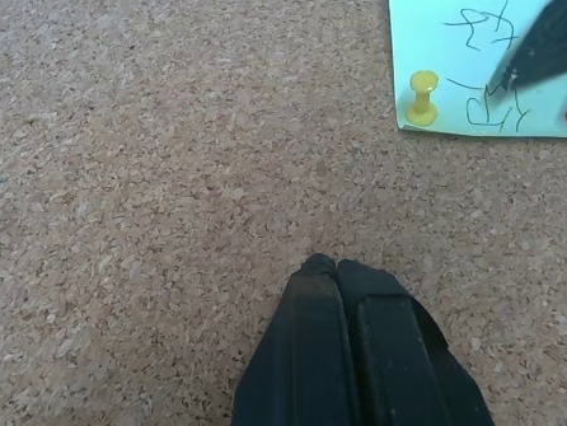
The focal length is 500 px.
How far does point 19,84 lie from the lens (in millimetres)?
136

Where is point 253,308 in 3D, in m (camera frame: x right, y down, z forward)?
(-0.006, 0.020, 0.102)

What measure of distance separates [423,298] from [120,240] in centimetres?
6.6

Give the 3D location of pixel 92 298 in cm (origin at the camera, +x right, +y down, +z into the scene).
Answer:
(-4.0, 1.8, 10.3)

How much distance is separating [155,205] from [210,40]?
5.6 centimetres

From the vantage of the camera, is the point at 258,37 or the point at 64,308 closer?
the point at 64,308

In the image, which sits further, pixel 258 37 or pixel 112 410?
pixel 258 37

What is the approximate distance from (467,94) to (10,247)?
0.385 feet

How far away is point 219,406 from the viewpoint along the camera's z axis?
0.302 feet

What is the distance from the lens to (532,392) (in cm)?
9.3

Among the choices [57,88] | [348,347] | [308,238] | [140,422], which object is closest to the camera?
[348,347]

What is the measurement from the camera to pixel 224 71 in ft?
0.452

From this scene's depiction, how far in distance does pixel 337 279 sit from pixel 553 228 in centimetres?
5.6

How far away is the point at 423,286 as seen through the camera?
104mm

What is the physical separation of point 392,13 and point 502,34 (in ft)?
0.107

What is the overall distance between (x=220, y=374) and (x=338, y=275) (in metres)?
0.030

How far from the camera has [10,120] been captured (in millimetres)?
129

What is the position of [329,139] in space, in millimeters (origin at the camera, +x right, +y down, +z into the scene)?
(12, -18, 125)

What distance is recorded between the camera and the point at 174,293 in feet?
0.341

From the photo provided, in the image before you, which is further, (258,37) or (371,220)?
(258,37)

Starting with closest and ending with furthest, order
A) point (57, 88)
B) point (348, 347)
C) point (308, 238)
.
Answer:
1. point (348, 347)
2. point (308, 238)
3. point (57, 88)

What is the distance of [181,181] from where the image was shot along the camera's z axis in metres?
0.119

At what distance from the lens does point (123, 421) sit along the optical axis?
3.57 inches
